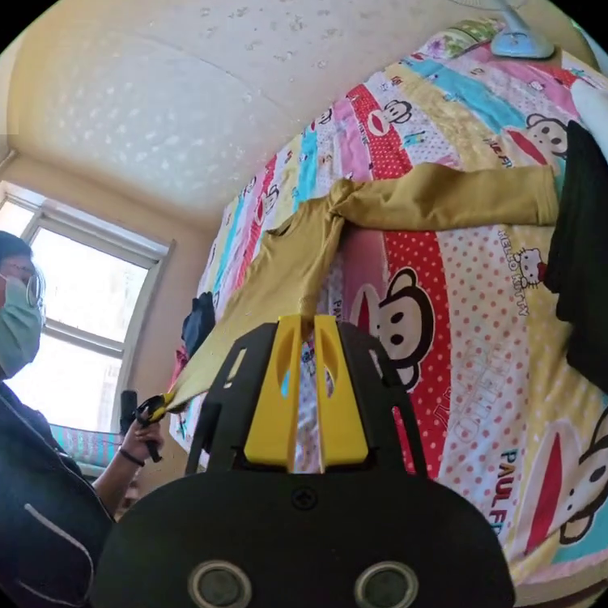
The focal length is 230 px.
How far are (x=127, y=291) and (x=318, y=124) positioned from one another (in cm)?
192.8

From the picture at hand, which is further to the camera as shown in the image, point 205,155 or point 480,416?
point 205,155

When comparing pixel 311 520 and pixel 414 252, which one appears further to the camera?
pixel 414 252

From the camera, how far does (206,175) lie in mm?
1434

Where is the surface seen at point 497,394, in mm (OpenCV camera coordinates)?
(244, 107, 207)

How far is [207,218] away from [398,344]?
198.5 cm

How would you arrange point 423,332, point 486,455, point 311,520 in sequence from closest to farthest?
point 311,520 → point 486,455 → point 423,332

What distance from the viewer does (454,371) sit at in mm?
265

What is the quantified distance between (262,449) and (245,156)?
1.654 m

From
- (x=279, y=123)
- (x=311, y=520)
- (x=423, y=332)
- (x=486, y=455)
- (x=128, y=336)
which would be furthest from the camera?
(x=128, y=336)

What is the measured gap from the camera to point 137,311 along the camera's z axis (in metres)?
1.613

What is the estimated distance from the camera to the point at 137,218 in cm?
157.8

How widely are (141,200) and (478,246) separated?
2.295 meters

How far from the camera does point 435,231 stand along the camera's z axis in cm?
36.1

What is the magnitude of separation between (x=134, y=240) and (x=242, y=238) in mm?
1272

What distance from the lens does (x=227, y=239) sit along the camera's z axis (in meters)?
1.375

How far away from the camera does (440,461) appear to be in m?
0.221

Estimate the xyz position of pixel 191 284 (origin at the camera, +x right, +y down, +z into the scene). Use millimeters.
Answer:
(-982, -183, 1843)

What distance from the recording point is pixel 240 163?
1.350m

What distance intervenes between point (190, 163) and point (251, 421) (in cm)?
181.8

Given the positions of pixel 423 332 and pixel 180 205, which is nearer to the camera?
pixel 423 332

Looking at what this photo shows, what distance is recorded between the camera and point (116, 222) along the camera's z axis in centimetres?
143.8

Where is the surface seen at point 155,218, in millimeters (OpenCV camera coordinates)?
(-1306, -774, 1687)
